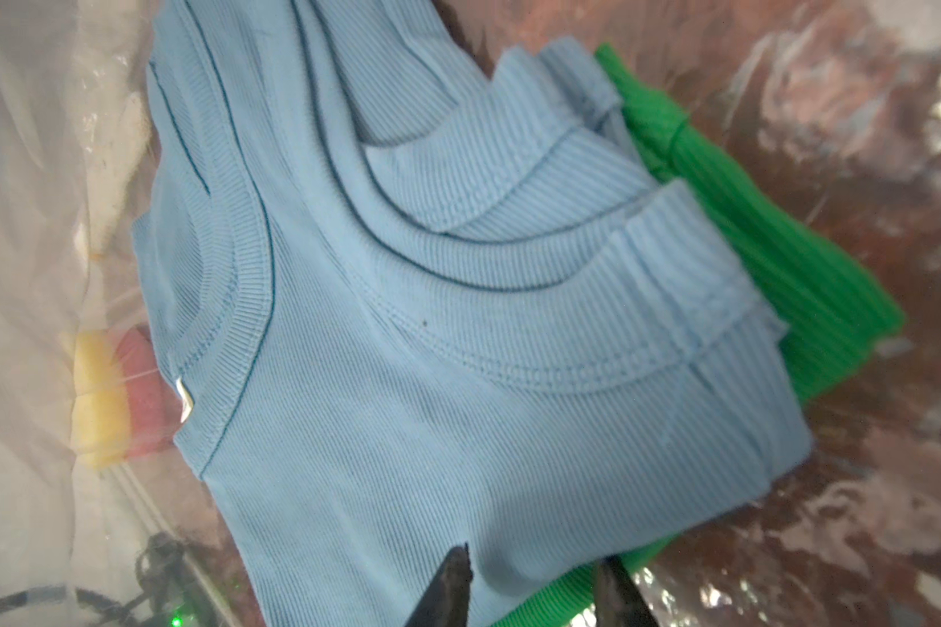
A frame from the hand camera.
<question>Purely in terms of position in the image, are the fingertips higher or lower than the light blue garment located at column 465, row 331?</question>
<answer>The fingertips are lower in the image.</answer>
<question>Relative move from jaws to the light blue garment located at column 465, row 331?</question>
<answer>That's 1.5 centimeters to the left, 5.0 centimeters up and 1.9 centimeters forward.</answer>
